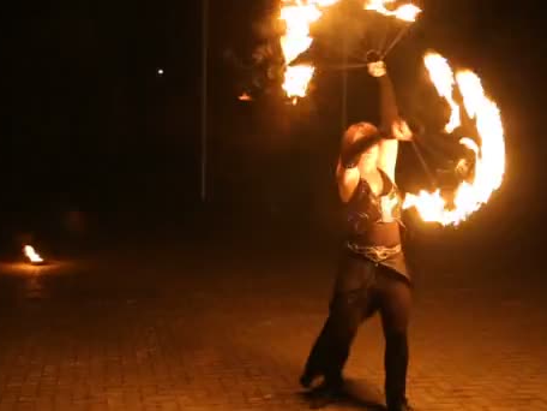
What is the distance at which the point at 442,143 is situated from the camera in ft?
19.2

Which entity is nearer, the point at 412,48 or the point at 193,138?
the point at 412,48

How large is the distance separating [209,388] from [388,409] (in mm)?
1439

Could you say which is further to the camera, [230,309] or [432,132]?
[230,309]

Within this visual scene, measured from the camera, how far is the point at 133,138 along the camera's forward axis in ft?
128

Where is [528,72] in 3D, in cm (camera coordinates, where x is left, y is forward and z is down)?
(-642, 2249, -334)

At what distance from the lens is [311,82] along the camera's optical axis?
609cm

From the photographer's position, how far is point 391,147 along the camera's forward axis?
6084 millimetres

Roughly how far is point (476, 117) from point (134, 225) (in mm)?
16629

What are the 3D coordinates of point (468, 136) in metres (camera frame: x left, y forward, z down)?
(-1.21, 5.52, -0.43)

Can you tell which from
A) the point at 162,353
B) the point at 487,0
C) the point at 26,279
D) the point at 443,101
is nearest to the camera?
the point at 443,101

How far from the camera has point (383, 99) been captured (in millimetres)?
5785

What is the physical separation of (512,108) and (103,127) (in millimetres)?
21133

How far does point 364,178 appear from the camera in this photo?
19.8ft

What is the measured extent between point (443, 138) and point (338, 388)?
1.95 meters

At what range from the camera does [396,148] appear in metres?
6.15

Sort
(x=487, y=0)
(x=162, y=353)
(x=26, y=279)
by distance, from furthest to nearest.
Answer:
(x=487, y=0)
(x=26, y=279)
(x=162, y=353)

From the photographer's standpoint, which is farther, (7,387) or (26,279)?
(26,279)

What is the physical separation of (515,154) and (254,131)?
9369 mm

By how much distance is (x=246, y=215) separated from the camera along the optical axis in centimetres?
2382

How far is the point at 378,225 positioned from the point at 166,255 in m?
9.76

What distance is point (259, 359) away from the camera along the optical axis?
777 cm

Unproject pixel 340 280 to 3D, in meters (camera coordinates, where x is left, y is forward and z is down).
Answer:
(-0.46, 6.13, 0.52)
